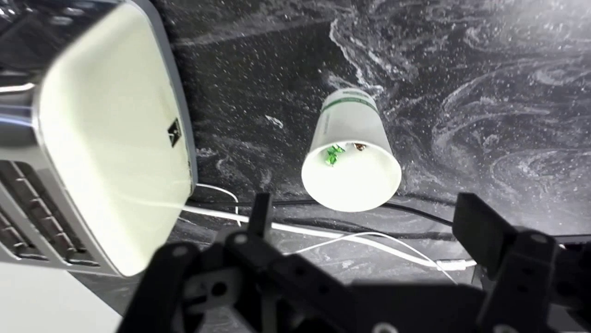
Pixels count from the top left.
Actual length of the cup at (349, 123), please.
A. 12 centimetres
B. 26 centimetres
C. 57 centimetres
-> A.
The cup at (349, 123) width?
A. 17 centimetres
B. 32 centimetres
C. 63 centimetres
D. 9 centimetres
-> D.
